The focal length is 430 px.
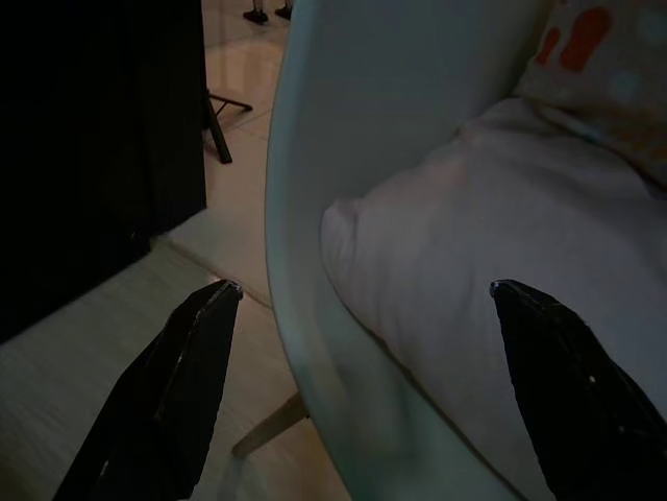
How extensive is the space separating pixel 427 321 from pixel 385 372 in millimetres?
46

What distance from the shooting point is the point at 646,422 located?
6.4 cm

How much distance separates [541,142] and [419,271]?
0.454 feet

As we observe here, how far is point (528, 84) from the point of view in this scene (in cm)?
32.1

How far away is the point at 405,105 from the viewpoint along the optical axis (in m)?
0.288

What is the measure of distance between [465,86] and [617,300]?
19.4 centimetres

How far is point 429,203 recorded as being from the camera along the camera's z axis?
0.852 feet

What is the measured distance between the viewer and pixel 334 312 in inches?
10.35

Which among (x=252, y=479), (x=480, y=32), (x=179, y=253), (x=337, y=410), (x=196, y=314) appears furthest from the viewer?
(x=179, y=253)

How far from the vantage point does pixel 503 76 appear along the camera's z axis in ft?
1.116

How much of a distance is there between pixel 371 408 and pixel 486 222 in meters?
0.123

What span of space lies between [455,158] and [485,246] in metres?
0.092

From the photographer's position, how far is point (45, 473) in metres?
0.575

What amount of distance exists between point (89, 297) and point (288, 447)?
489mm

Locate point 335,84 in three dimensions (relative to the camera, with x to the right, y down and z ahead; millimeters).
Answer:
(-1, -94, 240)

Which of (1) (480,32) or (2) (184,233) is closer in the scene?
(1) (480,32)

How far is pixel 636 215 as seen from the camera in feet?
0.749

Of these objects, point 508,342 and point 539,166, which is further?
point 539,166

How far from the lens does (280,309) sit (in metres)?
0.229

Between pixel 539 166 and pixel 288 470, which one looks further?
pixel 288 470

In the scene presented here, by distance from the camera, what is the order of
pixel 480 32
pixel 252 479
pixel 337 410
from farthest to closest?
1. pixel 252 479
2. pixel 480 32
3. pixel 337 410

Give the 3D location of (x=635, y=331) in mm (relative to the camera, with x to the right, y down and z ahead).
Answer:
(135, 36, 190)

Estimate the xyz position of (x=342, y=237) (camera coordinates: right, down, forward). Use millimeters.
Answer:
(3, -8, 265)
